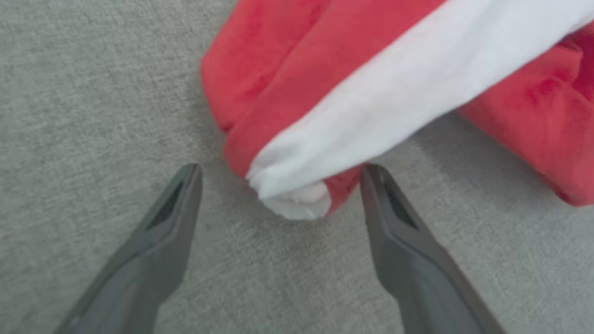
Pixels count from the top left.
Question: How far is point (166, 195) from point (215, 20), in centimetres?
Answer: 6.4 cm

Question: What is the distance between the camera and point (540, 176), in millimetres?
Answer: 173 mm

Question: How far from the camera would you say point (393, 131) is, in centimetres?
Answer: 8.6 cm

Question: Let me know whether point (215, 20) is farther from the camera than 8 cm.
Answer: yes

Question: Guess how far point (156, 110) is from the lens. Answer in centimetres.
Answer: 10.4 cm

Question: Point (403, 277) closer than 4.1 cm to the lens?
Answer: no

